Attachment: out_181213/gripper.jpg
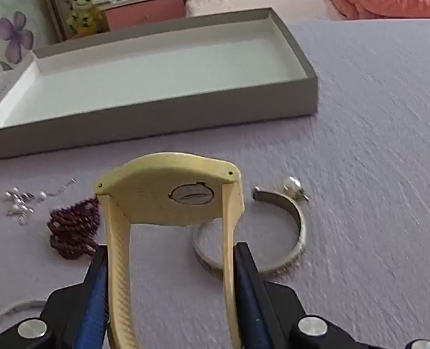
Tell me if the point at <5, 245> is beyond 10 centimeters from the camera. Yes.
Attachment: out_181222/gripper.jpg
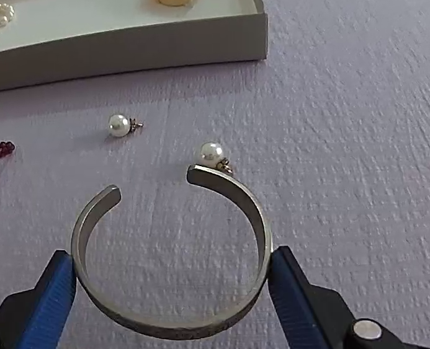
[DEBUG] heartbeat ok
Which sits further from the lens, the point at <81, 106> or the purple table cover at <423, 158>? The point at <81, 106>.
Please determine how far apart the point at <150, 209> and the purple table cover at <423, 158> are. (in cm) 14.6 centimeters.
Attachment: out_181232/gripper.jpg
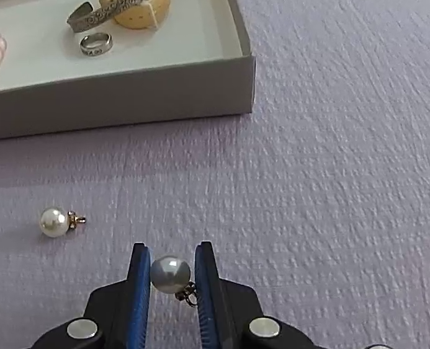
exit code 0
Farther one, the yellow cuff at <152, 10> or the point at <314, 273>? The yellow cuff at <152, 10>.
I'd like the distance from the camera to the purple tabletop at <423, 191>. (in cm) 16.1 centimeters.
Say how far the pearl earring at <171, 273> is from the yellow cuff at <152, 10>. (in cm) 18.2 centimeters.
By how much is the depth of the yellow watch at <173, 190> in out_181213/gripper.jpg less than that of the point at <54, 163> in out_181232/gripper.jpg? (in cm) 5.4 centimeters.
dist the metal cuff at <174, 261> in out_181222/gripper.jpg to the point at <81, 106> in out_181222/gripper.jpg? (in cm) 12.6 centimeters.
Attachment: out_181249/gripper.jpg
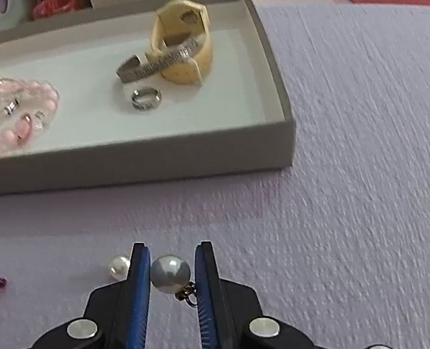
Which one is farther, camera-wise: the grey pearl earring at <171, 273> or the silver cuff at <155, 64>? The silver cuff.
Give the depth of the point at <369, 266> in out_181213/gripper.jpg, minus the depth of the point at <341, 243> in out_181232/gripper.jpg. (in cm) 4.7 centimeters.
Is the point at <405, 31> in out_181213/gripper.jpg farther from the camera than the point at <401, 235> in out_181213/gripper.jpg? Yes.
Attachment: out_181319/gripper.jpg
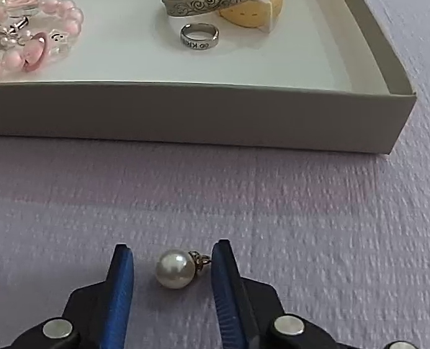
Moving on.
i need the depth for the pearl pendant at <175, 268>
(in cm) 12.0 centimeters.
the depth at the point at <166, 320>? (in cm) 11.8 centimeters.
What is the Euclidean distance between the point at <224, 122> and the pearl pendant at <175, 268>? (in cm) 6.1 centimeters.
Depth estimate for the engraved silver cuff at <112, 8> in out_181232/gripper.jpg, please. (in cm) 22.3 centimeters.
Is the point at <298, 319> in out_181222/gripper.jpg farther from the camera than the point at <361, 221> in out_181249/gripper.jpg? No.
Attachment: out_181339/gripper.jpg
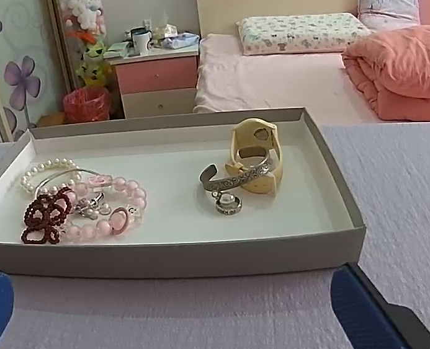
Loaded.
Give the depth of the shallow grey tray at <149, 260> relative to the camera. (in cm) 24.8 centimeters.
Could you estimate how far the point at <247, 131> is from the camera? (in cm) 37.5 centimeters.
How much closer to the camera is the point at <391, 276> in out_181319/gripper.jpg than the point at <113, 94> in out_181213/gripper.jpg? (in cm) 25.4 centimeters.
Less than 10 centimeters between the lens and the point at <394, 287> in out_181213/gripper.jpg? No.
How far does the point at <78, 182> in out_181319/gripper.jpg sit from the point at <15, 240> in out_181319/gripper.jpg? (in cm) 3.5 centimeters.
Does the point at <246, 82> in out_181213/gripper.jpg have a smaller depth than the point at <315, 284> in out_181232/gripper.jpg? No.
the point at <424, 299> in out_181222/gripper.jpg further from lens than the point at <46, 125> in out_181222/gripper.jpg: No.
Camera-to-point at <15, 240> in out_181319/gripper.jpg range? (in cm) 13.1 centimeters.
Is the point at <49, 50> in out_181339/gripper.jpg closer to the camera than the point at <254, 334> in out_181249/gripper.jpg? No.
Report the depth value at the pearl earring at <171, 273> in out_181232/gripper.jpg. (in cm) 11.7 centimeters.
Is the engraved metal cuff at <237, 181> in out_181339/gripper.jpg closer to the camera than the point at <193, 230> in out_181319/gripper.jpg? No.
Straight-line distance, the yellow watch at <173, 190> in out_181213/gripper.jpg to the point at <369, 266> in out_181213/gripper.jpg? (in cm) 12.9 centimeters.
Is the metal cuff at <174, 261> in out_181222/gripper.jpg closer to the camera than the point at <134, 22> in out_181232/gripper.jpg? Yes.
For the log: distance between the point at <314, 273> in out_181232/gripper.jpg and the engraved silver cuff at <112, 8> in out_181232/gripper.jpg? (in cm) 19.6 centimeters.
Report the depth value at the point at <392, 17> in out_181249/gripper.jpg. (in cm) 34.1 centimeters.
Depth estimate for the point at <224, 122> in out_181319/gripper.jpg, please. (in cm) 14.9 centimeters.
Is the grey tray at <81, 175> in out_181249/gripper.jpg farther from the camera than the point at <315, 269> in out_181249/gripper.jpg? Yes.
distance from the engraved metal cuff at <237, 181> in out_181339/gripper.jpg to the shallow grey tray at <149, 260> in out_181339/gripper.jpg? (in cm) 10.6 centimeters.
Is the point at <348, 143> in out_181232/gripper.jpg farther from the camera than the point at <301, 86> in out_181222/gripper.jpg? No.
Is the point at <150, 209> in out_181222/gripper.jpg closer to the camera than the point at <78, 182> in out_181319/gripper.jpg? No.
